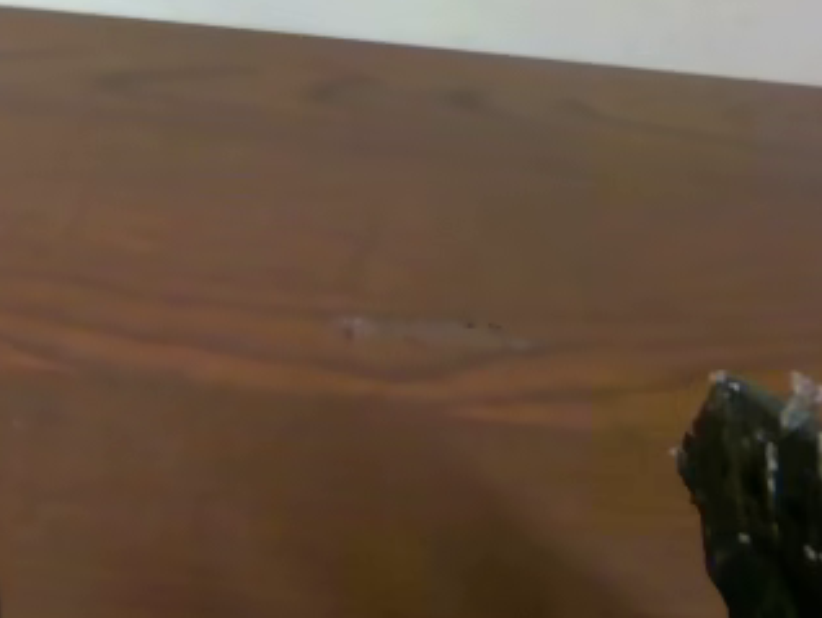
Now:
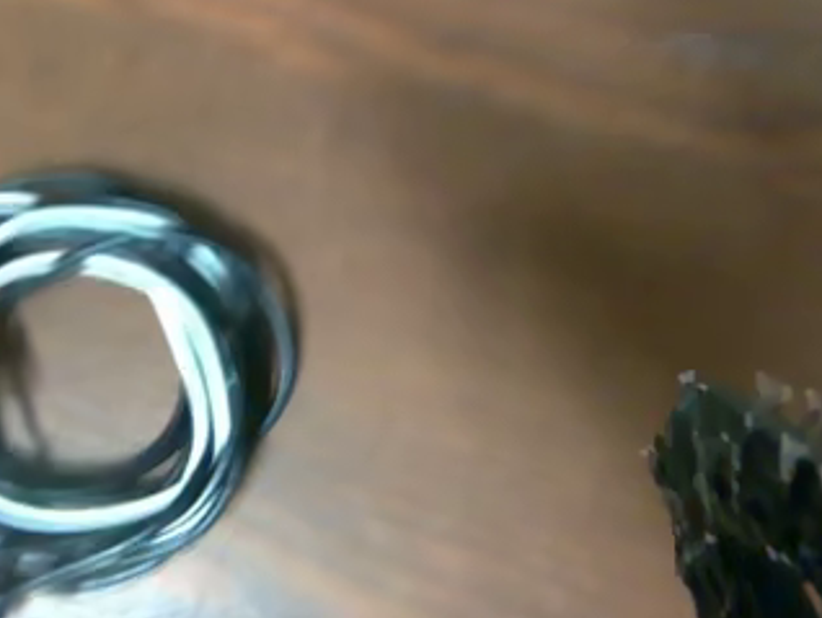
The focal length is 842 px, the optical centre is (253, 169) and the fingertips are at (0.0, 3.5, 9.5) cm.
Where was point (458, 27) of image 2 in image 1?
[155, 327]
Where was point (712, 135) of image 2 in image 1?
[383, 384]
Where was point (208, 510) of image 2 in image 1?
out of view
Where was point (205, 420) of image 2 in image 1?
out of view
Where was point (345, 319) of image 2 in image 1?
[41, 590]
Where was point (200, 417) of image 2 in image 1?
out of view
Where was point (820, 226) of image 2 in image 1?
[486, 440]
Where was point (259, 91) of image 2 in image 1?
out of view
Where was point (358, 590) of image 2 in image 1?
out of view
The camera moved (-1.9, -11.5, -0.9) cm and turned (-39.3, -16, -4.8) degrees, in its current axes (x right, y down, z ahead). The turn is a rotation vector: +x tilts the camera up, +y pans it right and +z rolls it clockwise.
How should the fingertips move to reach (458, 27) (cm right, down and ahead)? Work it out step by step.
Match in image 1: (155, 327)
Lens distortion: small
With the camera's turn undone = (155, 327) rotated by (39.3, 16, 4.8) degrees = (418, -296)
Shift in y = -296 - 27 = -323 px
Pixels from centre = -296 - 169 = -465 px
Depth = (focal length * move down - pixels from centre * move ahead) / shift = (842 * (-11.5) - (-465) * (-0.9)) / (-323) = (-9683 - 418.5) / (-323) = -10101.5 / (-323) = 31.3 cm
Right of the camera = (x - centre x) * depth / focal length = (458 - 253) * 31.3 / 842 = 7.6 cm
Down from the camera = (y - centre y) * depth / focal length = (27 - 169) * 31.3 / 842 = -5.3 cm
From the fingertips = (right, down, depth) - fingertips = (7.6, -5.3, 31.3) - (0.0, 3.5, 9.5) = (7.6, -8.8, 21.8) cm
Between the fingers? no
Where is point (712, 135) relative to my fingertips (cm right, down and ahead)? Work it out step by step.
Match in image 1: (383, 384)
Lens distortion: small
With the camera's turn undone = (383, 384) rotated by (39.3, 16, 4.8) degrees = (675, -210)
Shift in y = -210 - 135 = -345 px
Pixels from centre = -210 - 169 = -379 px
Depth = (focal length * move down - pixels from centre * move ahead) / shift = (842 * (-11.5) - (-379) * (-0.9)) / (-345) = (-9683 - 341.1) / (-345) = -10024.1 / (-345) = 29.1 cm
Right of the camera = (x - centre x) * depth / focal length = (712 - 253) * 29.1 / 842 = 15.9 cm
Down from the camera = (y - centre y) * depth / focal length = (135 - 169) * 29.1 / 842 = -1.2 cm
From the fingertips = (right, down, depth) - fingertips = (15.9, -1.2, 29.1) - (0.0, 3.5, 9.5) = (15.9, -4.7, 19.6) cm
Between the fingers? no
